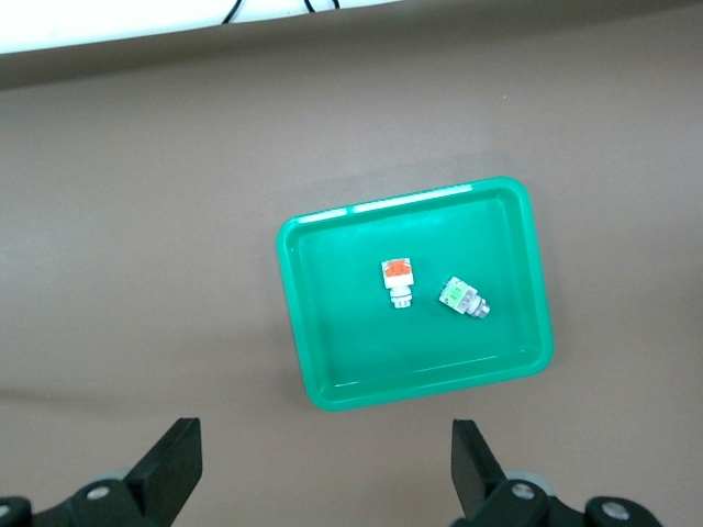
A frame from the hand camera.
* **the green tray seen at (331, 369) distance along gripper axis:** 16 in
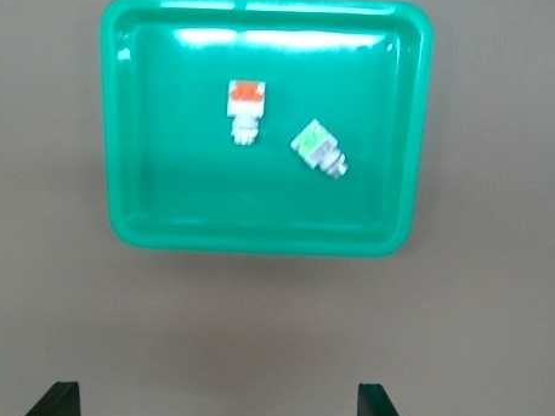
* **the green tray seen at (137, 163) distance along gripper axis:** 15 in
